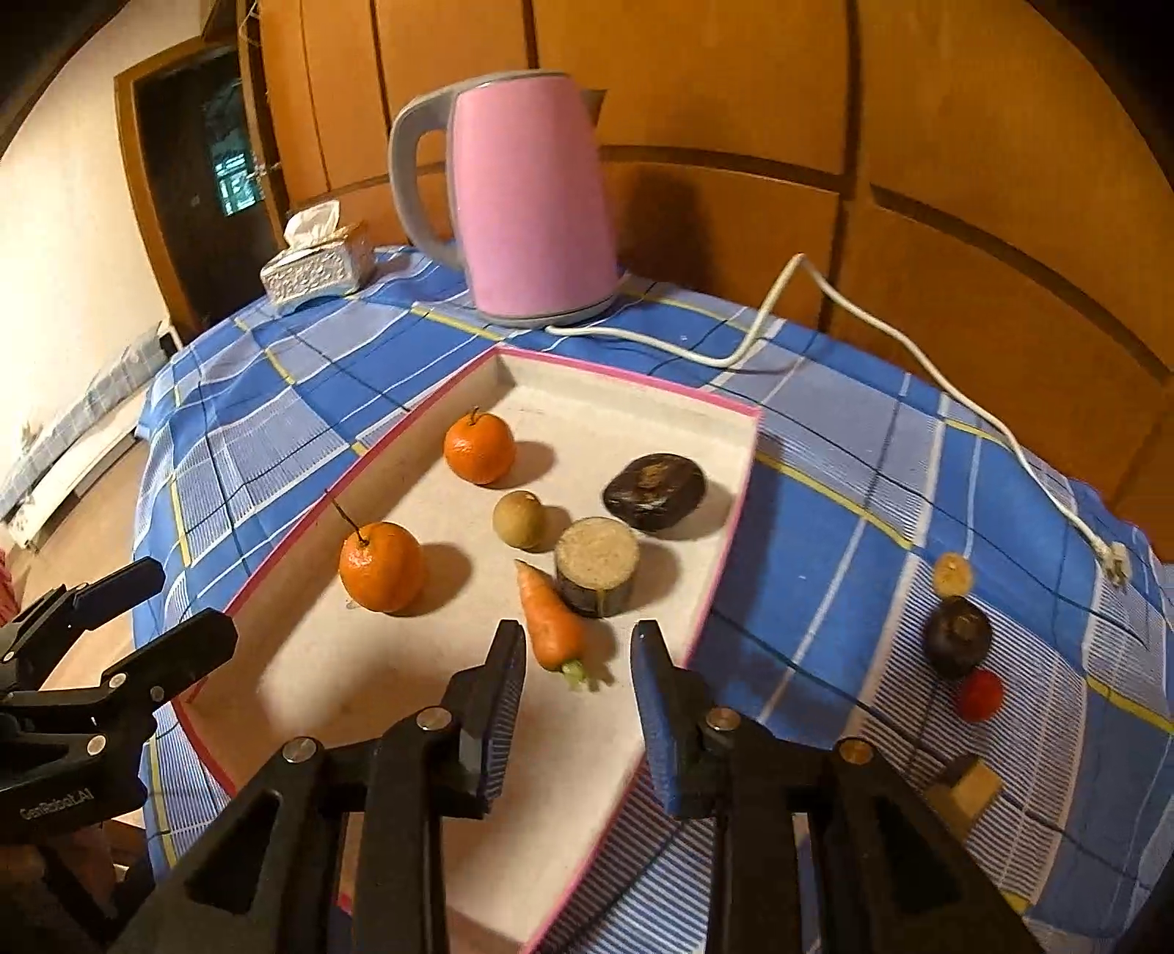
Relative to the small tan fruit @ 519,519, the pink-rimmed tray @ 723,540 is on the right in the image.
In the camera's frame, moving the pink-rimmed tray @ 723,540 to where the cut stub @ 596,566 is takes 6 cm left, 1 cm down and 1 cm back.
For the pink-rimmed tray @ 723,540 to end up where the carrot @ 552,622 is, the camera-frame move is 7 cm left, 3 cm down and 2 cm back.
